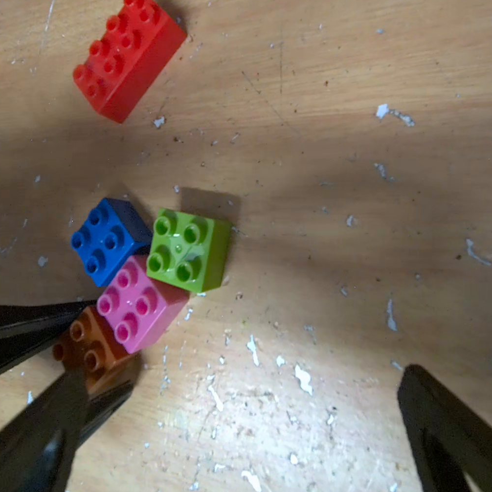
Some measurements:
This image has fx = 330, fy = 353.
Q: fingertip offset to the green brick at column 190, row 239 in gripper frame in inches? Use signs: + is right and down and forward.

(-0.8, -0.3, 2.4)

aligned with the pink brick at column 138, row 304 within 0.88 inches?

no

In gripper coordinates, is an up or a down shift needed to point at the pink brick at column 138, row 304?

down

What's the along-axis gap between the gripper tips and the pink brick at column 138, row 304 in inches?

2.2

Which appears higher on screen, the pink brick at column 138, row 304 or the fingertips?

the pink brick at column 138, row 304

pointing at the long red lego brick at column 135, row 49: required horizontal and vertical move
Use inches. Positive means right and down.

(-2.1, -3.0)

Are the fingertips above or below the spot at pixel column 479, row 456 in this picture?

above

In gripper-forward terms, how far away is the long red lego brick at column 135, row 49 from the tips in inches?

5.1

